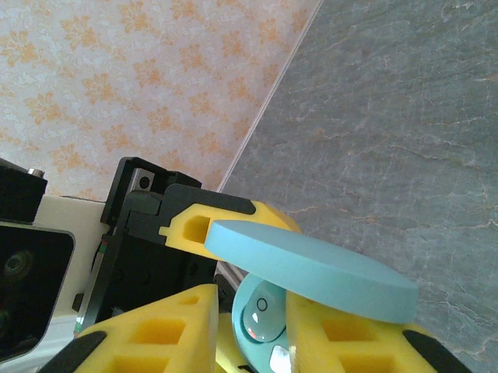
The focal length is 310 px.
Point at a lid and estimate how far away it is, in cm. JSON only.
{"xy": [334, 276], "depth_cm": 6.2}
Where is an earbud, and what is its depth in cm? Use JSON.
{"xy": [263, 318], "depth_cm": 10.4}
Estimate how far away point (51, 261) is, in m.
0.103
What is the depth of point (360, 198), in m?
0.408
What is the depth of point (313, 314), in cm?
7.1
